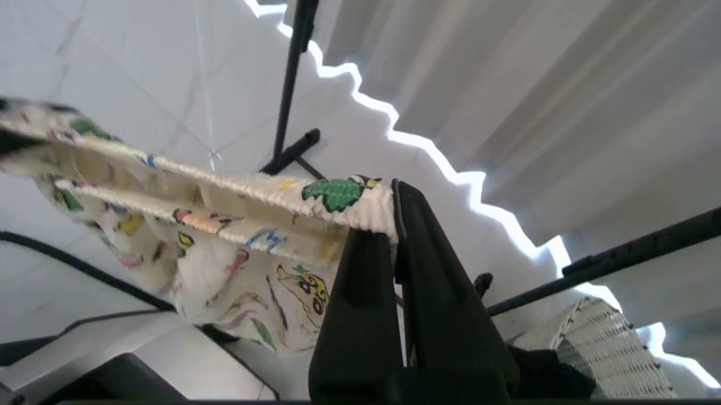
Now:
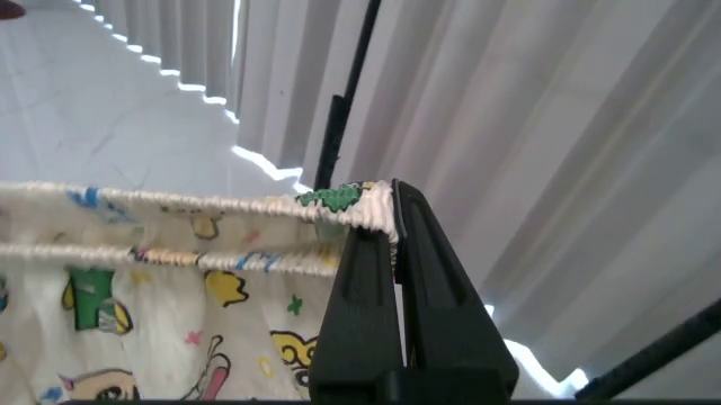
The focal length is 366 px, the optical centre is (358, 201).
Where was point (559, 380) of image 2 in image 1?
[537, 245]
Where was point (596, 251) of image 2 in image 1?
[611, 122]
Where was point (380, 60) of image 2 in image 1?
out of view
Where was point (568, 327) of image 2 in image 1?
[558, 199]
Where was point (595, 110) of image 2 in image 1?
out of view
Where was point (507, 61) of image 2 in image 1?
out of view
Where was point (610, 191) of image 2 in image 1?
[650, 51]
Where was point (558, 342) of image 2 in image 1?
[544, 212]
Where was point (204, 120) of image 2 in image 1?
out of view
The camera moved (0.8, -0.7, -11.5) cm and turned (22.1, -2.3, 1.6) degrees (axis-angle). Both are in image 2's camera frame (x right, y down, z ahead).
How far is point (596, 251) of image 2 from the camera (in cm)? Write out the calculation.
In image 1: (611, 122)
Lens distortion: small
Corrected for the turn = (611, 122) rotated by (-22.1, 2.3, -1.6) degrees = (630, 257)
Parallax in x = 630 - 596 = 34 px
Pixels from centre = 630 - 358 = 272 px
Depth = (focal length · move right - pixels from centre · move ahead) / parallax = (366 · 0.8 - 272 · (-11.5)) / 34 = (292.8 - (-3128)) / 34 = 3420.8 / 34 = 100.6 cm
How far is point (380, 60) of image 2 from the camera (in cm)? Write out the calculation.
In image 1: out of view, so can't triangulate
Depth by eye ≈ 119.0 cm
